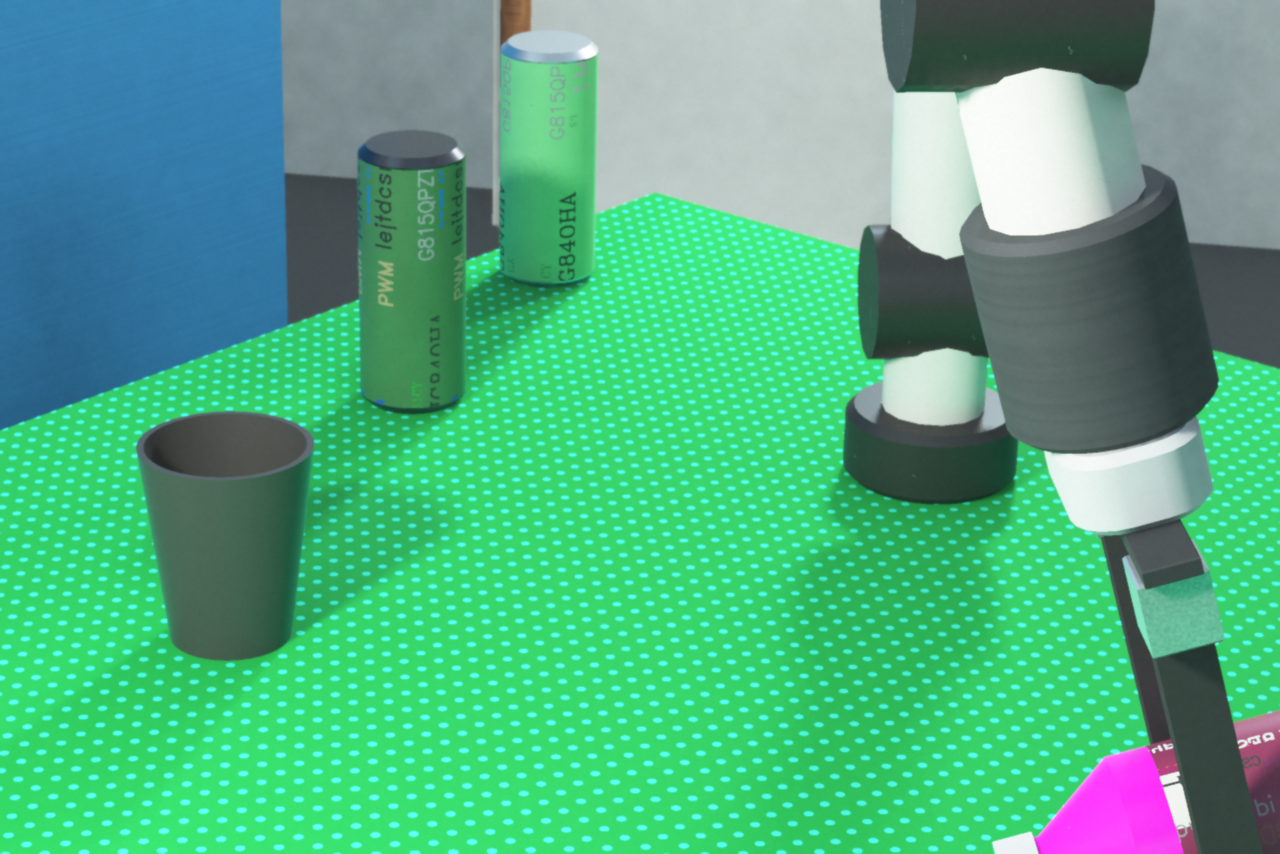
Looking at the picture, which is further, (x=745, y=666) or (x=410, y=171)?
(x=410, y=171)

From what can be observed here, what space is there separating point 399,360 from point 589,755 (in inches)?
14.31

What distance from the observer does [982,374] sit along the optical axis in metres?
1.53

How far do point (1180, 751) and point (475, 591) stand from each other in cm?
49.6

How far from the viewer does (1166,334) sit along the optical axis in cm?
96.0

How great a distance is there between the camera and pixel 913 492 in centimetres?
152.1

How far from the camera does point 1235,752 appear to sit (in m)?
0.99

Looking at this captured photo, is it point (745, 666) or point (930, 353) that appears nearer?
point (745, 666)

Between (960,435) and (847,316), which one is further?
(847,316)

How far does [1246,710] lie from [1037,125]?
1.540ft

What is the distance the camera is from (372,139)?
1589mm

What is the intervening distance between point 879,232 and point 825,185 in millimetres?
1368

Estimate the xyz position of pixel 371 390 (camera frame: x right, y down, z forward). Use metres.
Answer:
(-0.134, -0.018, 1.614)

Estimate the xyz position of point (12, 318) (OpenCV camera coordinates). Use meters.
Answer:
(-0.391, -0.068, 2.016)

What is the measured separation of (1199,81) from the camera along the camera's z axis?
15.091 feet

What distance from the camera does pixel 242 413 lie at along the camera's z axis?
1382 mm

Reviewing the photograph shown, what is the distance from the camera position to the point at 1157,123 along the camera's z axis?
15.201 feet
